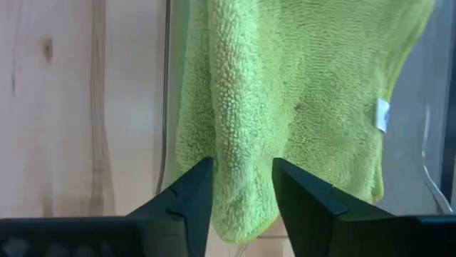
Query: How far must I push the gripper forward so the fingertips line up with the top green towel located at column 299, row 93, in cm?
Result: Roughly 5.4 cm.
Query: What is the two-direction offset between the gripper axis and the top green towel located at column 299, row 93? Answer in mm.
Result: Move 37 mm right and 24 mm up.
